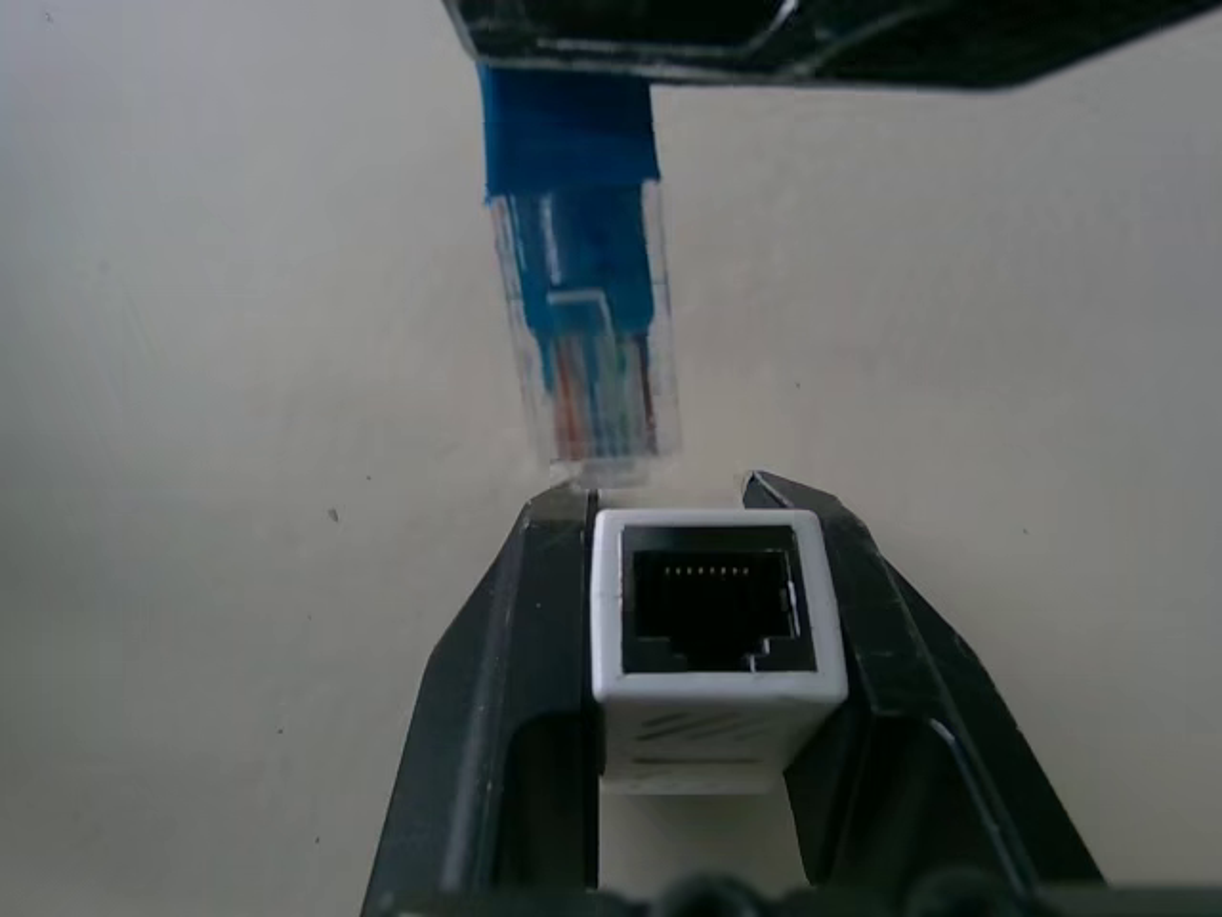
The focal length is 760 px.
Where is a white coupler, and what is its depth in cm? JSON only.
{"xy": [718, 631], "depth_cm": 7.1}
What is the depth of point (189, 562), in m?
0.104
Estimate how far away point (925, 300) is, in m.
0.124
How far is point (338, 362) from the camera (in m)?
0.116
